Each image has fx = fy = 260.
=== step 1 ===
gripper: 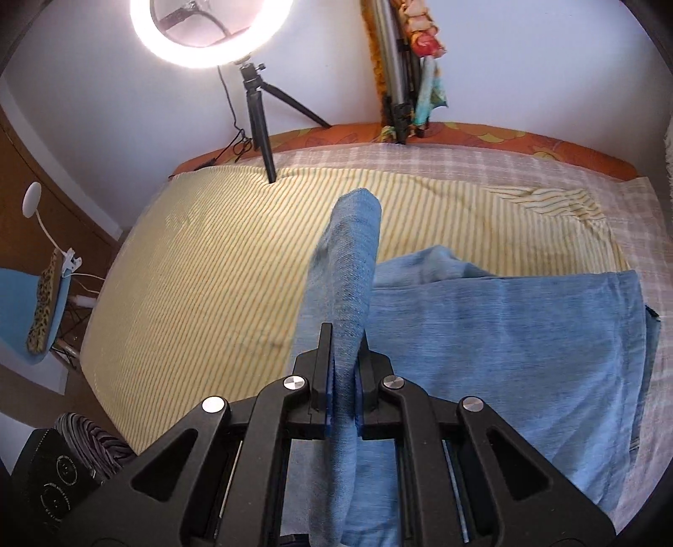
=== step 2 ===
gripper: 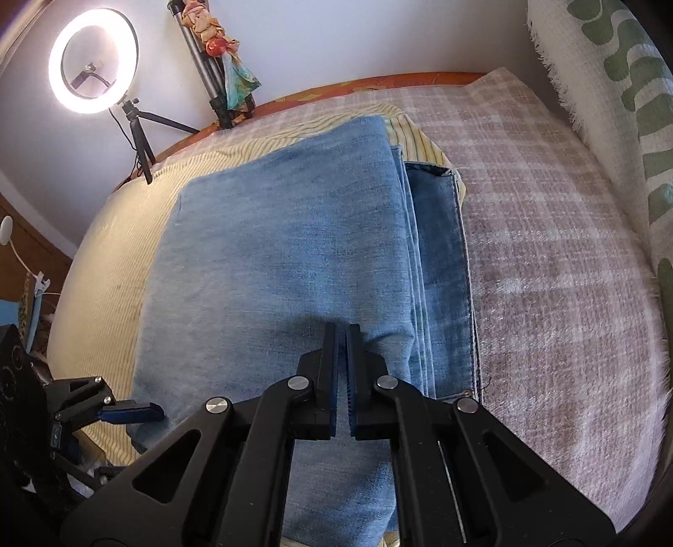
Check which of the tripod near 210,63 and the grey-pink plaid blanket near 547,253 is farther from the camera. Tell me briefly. Farther: the tripod
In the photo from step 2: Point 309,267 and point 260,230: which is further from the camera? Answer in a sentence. It's point 260,230.
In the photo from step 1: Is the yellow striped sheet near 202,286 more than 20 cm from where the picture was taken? yep
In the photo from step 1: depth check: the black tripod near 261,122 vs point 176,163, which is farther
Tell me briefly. Point 176,163.
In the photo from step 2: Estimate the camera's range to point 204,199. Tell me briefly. Close to 19.8 cm.
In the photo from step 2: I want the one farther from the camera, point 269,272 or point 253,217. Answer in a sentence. The more distant is point 253,217.
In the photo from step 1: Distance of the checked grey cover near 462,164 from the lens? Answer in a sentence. The camera is 31.1 cm from the checked grey cover near 462,164.
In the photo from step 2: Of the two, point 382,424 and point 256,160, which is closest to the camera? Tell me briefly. Looks like point 382,424.
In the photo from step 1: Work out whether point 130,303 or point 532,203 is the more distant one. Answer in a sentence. Point 130,303 sits farther back.
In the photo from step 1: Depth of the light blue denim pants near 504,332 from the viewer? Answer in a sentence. It's 14.5 cm away.
